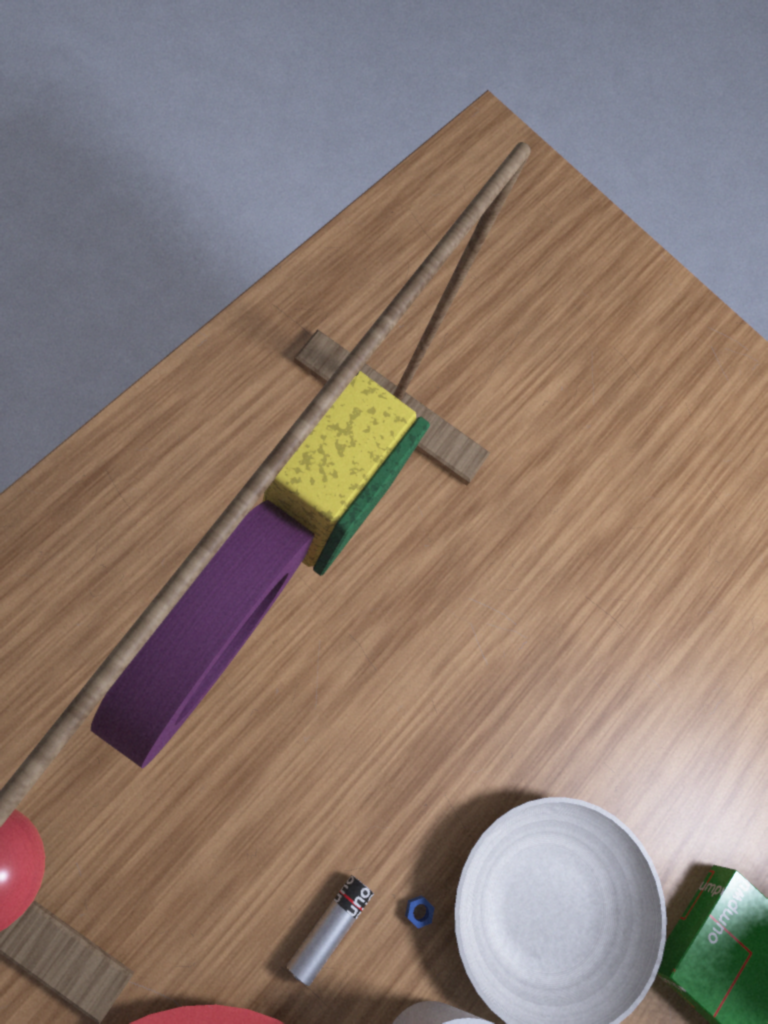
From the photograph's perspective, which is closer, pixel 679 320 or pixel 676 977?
pixel 676 977

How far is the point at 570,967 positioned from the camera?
1.798ft

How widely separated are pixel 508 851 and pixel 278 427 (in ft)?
1.097

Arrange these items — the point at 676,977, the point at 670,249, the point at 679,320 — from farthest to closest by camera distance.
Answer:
the point at 670,249
the point at 679,320
the point at 676,977

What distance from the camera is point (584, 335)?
2.253ft

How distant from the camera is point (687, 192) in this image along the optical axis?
6.129 feet

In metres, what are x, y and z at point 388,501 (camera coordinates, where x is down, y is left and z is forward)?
(-0.008, -0.003, 0.616)

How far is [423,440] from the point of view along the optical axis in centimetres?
62.1

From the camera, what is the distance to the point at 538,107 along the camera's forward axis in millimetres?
1853

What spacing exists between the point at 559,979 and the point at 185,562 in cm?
42.7

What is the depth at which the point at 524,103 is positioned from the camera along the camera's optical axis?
1849 mm

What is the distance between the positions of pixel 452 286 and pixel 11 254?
4.377 ft

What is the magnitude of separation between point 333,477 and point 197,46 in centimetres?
173.5

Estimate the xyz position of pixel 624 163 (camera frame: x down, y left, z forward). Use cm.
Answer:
(-77.2, -53.2, 185.7)

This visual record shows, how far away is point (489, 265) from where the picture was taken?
688mm

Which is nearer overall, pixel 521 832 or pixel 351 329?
pixel 521 832

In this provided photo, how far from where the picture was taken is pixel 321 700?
56.8 cm
